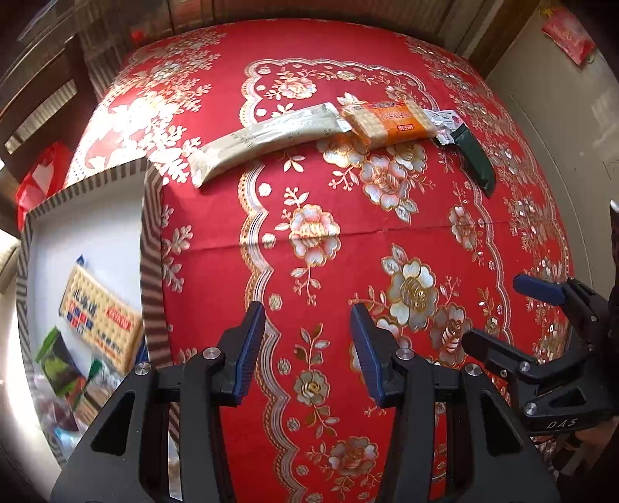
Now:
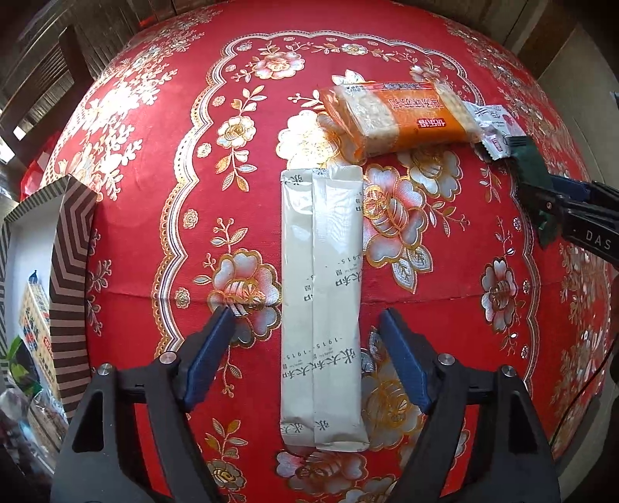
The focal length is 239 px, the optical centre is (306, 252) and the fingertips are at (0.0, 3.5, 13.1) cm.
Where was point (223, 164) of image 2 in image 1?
[280, 155]
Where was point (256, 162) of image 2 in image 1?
[303, 154]
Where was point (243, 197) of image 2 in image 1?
[301, 174]
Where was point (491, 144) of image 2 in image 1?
[442, 136]
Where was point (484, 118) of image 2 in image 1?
[437, 119]
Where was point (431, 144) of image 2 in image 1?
[406, 140]
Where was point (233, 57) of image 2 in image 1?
[259, 79]
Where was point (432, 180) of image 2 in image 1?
[408, 162]
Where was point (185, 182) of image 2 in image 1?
[253, 167]
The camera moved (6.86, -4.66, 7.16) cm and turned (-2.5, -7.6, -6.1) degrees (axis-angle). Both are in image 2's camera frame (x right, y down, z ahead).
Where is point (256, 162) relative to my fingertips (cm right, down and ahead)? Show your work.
Match in image 1: (303, 154)
Lens distortion: small
Corrected for the turn = (303, 154) rotated by (2.5, 7.6, 6.1) degrees = (346, 142)
Shift in x = 346 − 256 = 90 px
Pixels from centre = 346 − 306 = 40 px
Depth = (focal length × move right − pixels from centre × move ahead) ÷ shift = (239 × 6.86 − 40 × 7.16) ÷ 90 = (1639.54 − 286.4) ÷ 90 = 1353.14 ÷ 90 = 15.0 cm
Right of the camera ≈ -3.4 cm
Down from the camera ≈ -6.0 cm
From the fingertips = (right, down, depth) − fingertips = (-3.4, -6.0, 15.0) − (0.0, 3.5, 13.1) = (-3.4, -9.5, 1.9) cm
Would the fingertips close on that exact spot? no
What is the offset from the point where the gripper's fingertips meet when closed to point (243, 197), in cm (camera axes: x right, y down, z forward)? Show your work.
Match in image 1: (301, 174)
Lens distortion: small
Corrected for the turn = (301, 174) rotated by (2.5, 7.6, 6.1) degrees = (342, 163)
Shift in x = 342 − 243 = 99 px
Pixels from centre = 342 − 306 = 36 px
Depth = (focal length × move right − pixels from centre × move ahead) ÷ shift = (239 × 6.86 − 36 × 7.16) ÷ 99 = (1639.54 − 257.76) ÷ 99 = 1381.78 ÷ 99 = 14.0 cm
Right of the camera ≈ -3.8 cm
Down from the camera ≈ -3.4 cm
From the fingertips = (right, down, depth) − fingertips = (-3.8, -3.4, 14.0) − (0.0, 3.5, 13.1) = (-3.8, -6.9, 0.9) cm
Would the fingertips close on that exact spot? no
